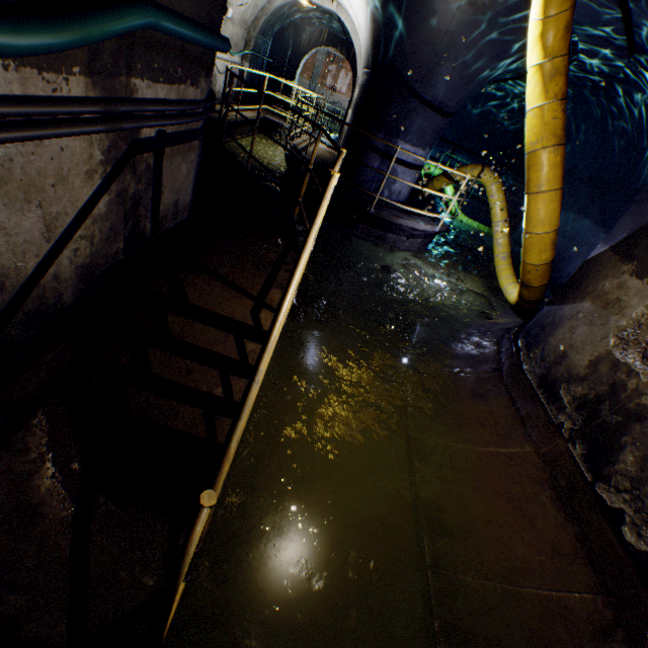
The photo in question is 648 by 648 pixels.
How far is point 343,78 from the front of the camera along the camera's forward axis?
96.9ft

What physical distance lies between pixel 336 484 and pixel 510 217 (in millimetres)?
15766

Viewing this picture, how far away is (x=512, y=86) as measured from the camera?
10.8 meters

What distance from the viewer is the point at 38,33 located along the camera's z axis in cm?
126

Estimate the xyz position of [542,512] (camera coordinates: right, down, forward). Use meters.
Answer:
(1.99, 1.72, 2.96)

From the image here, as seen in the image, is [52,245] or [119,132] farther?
[119,132]

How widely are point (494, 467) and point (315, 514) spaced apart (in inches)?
77.9

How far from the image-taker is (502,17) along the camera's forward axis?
5469 millimetres

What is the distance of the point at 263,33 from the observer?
501 inches

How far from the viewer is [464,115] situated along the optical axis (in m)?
13.7

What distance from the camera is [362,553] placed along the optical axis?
2529 millimetres

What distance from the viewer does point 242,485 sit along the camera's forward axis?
2.61 m

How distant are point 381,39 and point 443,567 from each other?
28.7 ft

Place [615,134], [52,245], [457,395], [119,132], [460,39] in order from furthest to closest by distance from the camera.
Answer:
[615,134] → [460,39] → [457,395] → [119,132] → [52,245]

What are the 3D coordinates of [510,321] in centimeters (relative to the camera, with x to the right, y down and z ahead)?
(370, -5, 642)

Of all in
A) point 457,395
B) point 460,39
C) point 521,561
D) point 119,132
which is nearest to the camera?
point 119,132

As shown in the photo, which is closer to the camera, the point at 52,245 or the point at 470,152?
the point at 52,245

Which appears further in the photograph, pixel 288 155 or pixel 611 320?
pixel 288 155

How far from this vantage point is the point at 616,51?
5406 millimetres

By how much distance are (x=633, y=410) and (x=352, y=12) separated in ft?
37.2

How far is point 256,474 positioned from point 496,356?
12.6ft

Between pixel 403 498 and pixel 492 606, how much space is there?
3.04 ft

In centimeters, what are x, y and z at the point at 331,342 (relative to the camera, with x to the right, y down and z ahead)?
(10, 26, 447)
